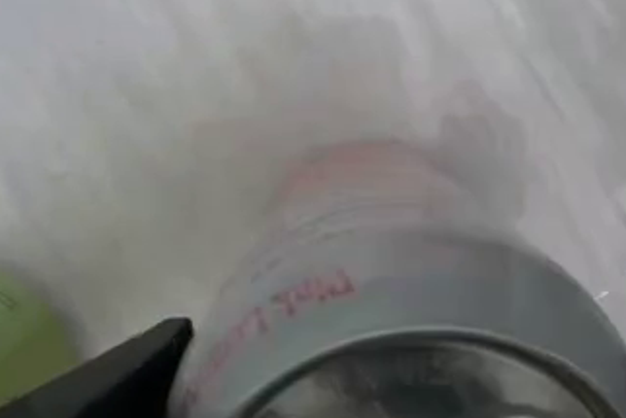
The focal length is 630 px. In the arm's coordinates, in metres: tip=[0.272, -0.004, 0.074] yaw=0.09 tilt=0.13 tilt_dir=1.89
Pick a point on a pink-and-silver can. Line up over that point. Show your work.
Pink-and-silver can: pixel (409, 411)
Spot straight below the gripper: (422, 361)
Gap right in the image ≈ -0.003 m
Gap up in the image ≈ 0.008 m, after correcting for the viewing angle (in raw pixels, the point is below the landing spot)
Image right, in the arm's axes = (cos(yaw), sin(yaw)) = (cos(0.09), sin(0.09)) = (0.996, 0.090)
Image up, in the arm's axes = (-sin(yaw), cos(yaw)) = (-0.090, 0.996)
Move = gap right · image right + gap up · image up = -0.003 · (0.996, 0.090) + 0.008 · (-0.090, 0.996) = (-0.004, 0.008) m
New position = tip + move = (0.272, -0.004) + (-0.004, 0.008) = (0.268, 0.004) m
Length of the move = √((-0.004)² + 0.008²) = 0.009 m
Already lined up (within 0.02 m)? 0.009 < 0.02, so yes
